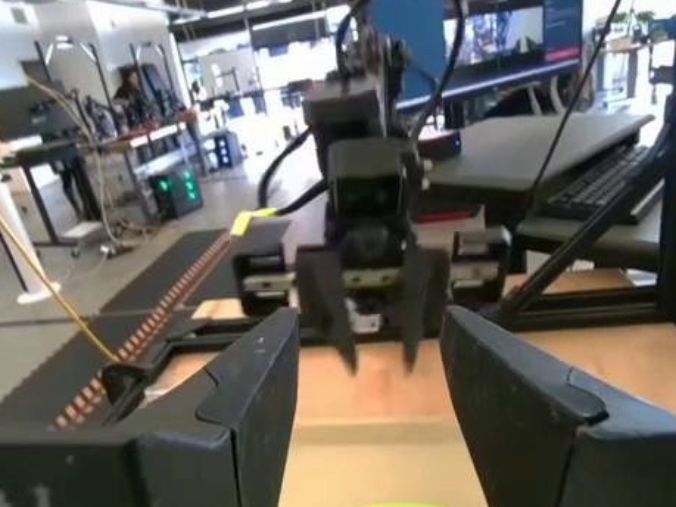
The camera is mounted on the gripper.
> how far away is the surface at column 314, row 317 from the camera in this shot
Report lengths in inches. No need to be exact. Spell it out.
Thirteen inches
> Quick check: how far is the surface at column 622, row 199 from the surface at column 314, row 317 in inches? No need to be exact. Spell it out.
Eighteen inches
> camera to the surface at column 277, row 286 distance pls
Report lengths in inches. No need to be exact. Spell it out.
Fourteen inches
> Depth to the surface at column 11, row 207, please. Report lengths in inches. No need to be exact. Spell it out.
One hundred eighteen inches
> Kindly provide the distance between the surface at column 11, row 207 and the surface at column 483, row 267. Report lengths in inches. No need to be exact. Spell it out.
One hundred thirty-seven inches
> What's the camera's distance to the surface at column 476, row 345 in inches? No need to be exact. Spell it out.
Three inches
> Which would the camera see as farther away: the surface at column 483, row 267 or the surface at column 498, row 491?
The surface at column 483, row 267
